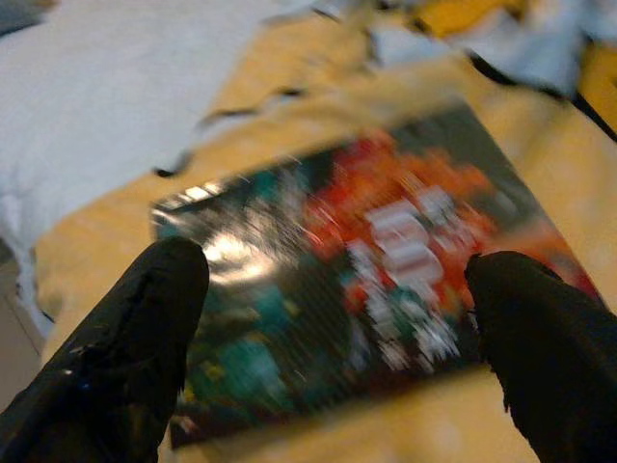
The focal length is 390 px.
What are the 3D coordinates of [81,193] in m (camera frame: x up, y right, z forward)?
(0.034, -0.219, 0.377)

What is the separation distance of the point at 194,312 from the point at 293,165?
154 mm

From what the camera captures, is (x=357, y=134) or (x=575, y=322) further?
(x=357, y=134)

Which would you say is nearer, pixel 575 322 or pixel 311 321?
pixel 575 322

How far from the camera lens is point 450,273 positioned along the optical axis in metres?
0.180

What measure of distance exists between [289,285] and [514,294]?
5.01 inches

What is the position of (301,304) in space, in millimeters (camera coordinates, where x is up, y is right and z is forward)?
(-36, -4, 189)

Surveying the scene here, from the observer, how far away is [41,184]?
1.399ft

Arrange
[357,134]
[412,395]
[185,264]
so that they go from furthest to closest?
[357,134] > [412,395] > [185,264]

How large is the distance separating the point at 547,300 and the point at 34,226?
0.446 metres

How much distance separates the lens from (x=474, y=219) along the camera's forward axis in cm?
18.9

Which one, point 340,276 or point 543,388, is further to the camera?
point 340,276

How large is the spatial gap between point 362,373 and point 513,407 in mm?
95

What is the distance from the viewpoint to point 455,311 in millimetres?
172

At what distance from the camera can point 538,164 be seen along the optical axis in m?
0.205

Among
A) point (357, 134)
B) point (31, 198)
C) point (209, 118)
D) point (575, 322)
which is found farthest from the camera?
point (31, 198)

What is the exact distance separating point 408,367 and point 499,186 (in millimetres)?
100

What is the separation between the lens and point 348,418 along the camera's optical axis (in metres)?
0.168

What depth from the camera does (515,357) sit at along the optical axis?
0.080 meters

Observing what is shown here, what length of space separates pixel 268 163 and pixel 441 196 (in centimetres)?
10.4

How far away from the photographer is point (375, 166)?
0.216 meters

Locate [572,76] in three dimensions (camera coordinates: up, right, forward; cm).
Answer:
(8.8, 15.2, 22.5)

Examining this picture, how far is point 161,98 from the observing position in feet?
1.478
